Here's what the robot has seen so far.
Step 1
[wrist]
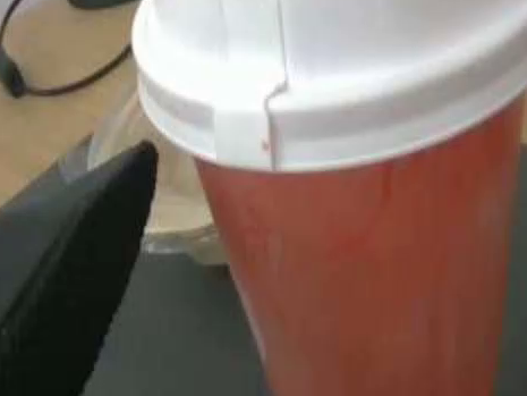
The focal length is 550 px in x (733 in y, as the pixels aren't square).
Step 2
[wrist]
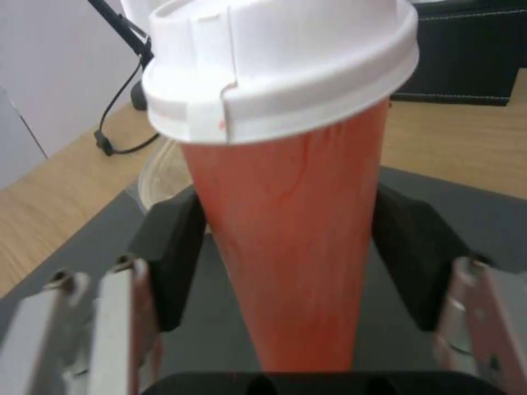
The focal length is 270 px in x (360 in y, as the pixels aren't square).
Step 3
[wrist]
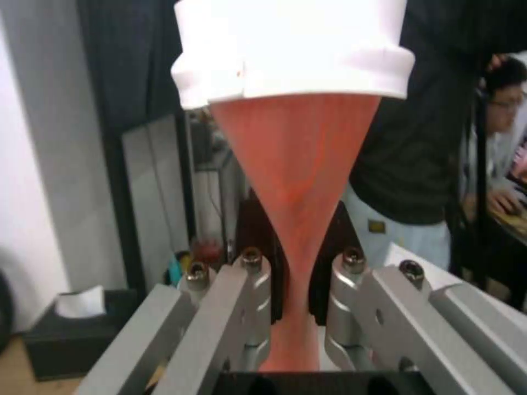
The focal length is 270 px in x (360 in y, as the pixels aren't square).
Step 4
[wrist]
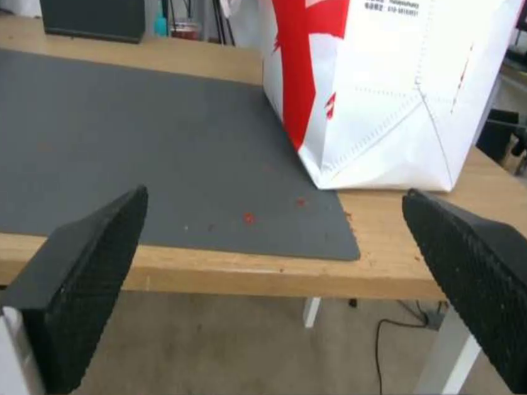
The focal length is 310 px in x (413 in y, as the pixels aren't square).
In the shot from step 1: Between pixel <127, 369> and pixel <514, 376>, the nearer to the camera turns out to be pixel <514, 376>.
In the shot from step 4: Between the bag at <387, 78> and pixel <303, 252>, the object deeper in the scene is the bag at <387, 78>.
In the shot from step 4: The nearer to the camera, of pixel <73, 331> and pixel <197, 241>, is pixel <73, 331>.
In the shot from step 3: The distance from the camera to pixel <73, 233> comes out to 28.9 inches.
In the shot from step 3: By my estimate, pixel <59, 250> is 27.5 inches from the camera.
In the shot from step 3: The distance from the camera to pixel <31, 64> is 23.8 inches.
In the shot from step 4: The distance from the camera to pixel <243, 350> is 43.6 inches.
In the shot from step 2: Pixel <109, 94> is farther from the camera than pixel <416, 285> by 31.0 inches.
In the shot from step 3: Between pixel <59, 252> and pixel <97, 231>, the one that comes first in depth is pixel <59, 252>.
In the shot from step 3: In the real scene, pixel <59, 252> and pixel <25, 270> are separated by 3.5 inches, point to point.
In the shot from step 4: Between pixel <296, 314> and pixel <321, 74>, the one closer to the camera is pixel <321, 74>.
